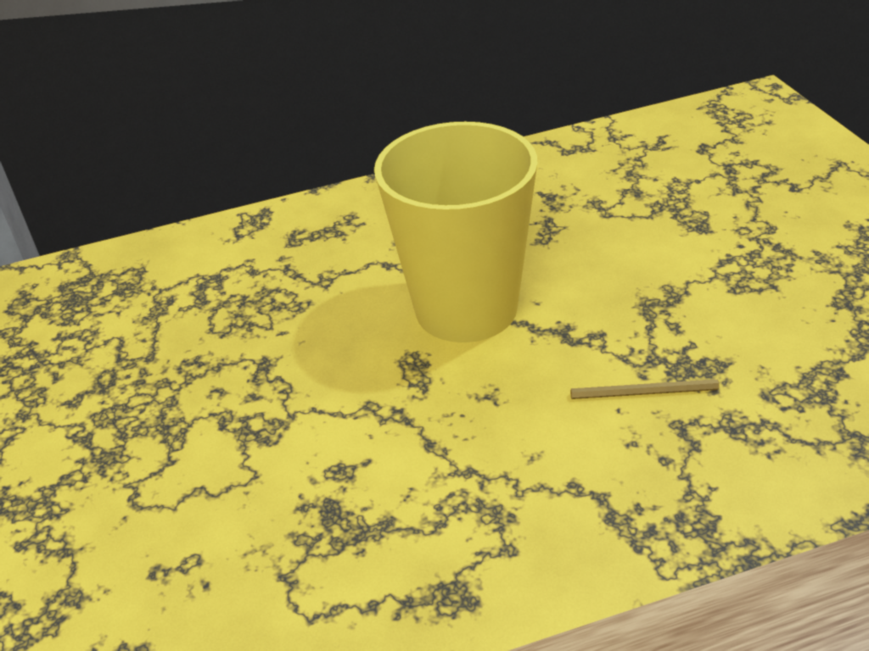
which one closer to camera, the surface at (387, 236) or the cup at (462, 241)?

The cup at (462, 241).

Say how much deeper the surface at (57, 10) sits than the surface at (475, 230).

About 279.4 cm.

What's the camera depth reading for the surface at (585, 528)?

About 41.2 cm.

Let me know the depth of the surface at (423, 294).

About 48.8 cm.

